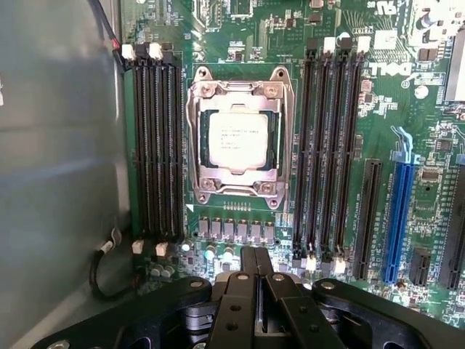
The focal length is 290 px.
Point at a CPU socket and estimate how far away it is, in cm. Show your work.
Location: (240, 120)
Endpoints: (240, 81), (240, 195)
Apparent span = 195 - 81 = 114 px
Actual span ≈ 8.3 cm
Depth = focal length · actual span / apparent span = 290 · 8.3 / 114 = 21.1 cm
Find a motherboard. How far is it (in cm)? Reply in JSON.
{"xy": [296, 126], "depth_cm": 20.3}
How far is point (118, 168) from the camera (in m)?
0.23
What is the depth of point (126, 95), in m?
0.22
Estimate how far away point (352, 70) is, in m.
0.19
